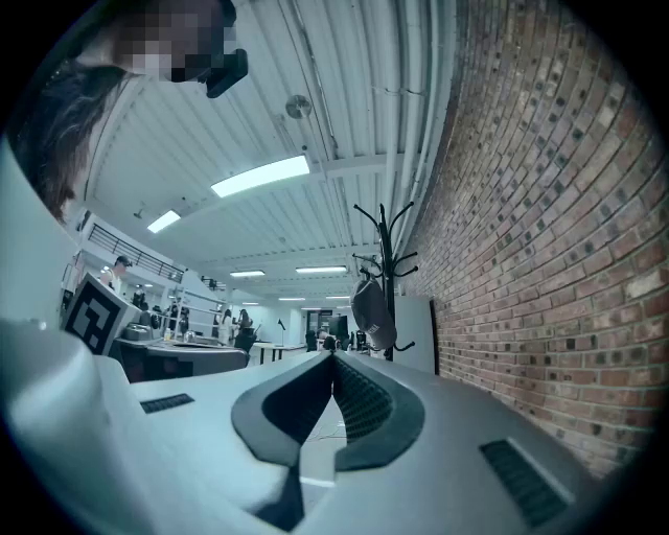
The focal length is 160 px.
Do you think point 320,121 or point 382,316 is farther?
point 320,121

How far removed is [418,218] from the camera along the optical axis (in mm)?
2001

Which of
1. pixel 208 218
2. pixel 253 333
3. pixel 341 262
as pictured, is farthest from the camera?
pixel 341 262

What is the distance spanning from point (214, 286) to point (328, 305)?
3.453 metres

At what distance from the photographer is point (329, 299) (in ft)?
13.478

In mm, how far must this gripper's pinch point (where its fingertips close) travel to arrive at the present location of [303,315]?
4127

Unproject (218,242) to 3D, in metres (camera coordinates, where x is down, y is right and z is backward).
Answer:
(-0.568, -2.670, -3.137)

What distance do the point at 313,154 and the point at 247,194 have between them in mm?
1032

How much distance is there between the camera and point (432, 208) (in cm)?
151.3

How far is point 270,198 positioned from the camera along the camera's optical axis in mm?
2176

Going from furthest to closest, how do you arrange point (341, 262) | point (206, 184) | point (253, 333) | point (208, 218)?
point (341, 262)
point (253, 333)
point (208, 218)
point (206, 184)

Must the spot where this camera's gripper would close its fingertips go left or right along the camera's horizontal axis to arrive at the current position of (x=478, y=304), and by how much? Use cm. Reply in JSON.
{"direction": "right", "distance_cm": 96.2}

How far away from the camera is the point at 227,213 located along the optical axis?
7.786ft

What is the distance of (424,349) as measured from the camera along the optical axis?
141.1 cm

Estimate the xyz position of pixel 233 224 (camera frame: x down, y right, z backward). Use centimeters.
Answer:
(-82.3, -191.7, -263.3)

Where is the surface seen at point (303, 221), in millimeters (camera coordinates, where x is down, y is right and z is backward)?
(-825, -556, -2700)

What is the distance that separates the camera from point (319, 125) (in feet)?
4.229

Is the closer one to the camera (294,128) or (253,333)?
(294,128)

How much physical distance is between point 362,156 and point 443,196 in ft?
3.402

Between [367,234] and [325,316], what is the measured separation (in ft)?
7.470

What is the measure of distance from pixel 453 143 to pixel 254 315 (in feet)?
16.228

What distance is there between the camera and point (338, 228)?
2.897 meters

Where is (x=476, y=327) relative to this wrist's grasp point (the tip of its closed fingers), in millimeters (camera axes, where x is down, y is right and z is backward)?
(356, 968, -719)

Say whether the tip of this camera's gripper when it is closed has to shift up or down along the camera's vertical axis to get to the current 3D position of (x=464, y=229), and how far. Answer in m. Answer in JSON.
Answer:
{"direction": "up", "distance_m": 0.338}

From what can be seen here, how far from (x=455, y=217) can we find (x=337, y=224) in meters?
1.970

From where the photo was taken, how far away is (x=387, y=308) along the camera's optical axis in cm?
58.3

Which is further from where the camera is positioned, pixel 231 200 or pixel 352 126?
pixel 231 200
